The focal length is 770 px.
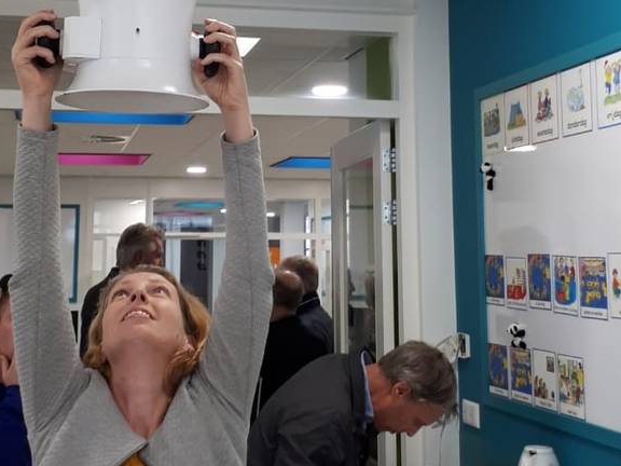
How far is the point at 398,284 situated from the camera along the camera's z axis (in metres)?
2.88

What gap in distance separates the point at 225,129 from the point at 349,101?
1737 mm

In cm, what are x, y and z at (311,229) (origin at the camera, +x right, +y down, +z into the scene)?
(1, -5, 960)

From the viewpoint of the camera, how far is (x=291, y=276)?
125 inches

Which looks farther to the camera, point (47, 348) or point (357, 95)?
point (357, 95)

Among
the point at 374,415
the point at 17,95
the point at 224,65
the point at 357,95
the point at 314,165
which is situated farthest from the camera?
the point at 314,165

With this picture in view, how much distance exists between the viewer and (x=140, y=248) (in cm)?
292

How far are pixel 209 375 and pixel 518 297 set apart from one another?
1415 millimetres

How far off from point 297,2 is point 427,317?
1.23 m

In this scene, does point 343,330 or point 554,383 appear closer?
point 554,383

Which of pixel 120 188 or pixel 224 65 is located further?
pixel 120 188

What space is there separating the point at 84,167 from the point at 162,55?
7.46 m

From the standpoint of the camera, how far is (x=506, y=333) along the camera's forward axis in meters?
2.42

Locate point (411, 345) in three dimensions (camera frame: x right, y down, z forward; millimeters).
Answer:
(278, 311, 2125)

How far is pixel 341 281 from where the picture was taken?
3.40 m

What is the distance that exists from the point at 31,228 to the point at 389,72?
2.09m

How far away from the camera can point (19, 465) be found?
59.2 inches

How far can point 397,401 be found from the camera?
2079mm

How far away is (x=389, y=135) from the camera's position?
2897mm

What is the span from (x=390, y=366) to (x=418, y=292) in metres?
0.73

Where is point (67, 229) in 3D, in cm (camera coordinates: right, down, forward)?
(-279, -4, 871)

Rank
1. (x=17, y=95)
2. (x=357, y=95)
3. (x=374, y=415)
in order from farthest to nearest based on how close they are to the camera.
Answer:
(x=357, y=95), (x=17, y=95), (x=374, y=415)

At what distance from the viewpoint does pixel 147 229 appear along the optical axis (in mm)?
2976
